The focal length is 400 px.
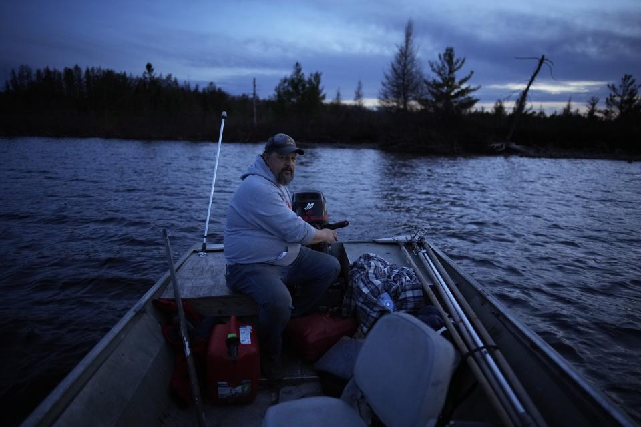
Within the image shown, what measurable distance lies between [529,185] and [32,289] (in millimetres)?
17609

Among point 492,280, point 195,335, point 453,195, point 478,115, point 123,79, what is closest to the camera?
point 195,335

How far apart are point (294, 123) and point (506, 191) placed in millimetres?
32921

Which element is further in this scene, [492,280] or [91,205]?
[91,205]

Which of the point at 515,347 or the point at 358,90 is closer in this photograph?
the point at 515,347

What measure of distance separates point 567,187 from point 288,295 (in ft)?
57.1

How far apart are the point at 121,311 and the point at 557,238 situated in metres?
9.32

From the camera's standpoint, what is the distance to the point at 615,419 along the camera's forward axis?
5.62ft

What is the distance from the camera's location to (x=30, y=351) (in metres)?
4.57

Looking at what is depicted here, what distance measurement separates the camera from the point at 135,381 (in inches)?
92.2

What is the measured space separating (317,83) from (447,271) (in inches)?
1981

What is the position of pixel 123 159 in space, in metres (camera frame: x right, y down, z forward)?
(-11.35, -3.10, 22.83)

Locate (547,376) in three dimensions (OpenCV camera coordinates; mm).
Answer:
(1247, 896, 2170)

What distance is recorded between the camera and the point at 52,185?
1412cm

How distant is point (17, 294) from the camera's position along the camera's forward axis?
19.2ft

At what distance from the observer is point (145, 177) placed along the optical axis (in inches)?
677

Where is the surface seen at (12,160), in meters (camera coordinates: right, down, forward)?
(-15.36, -2.65, 19.72)

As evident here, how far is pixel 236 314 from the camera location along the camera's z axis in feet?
11.2

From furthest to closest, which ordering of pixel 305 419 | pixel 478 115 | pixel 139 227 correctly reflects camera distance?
pixel 478 115 > pixel 139 227 > pixel 305 419

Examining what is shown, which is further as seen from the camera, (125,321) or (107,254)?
(107,254)

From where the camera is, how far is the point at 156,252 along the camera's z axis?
7891 millimetres

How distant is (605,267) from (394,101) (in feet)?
120

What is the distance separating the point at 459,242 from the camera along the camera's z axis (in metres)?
9.00
